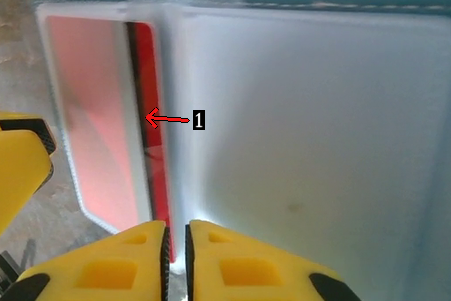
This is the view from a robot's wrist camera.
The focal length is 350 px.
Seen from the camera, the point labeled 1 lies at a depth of 109 mm.
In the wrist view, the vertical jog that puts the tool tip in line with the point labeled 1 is 21 mm up.
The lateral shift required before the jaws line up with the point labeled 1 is 10 mm to the left.
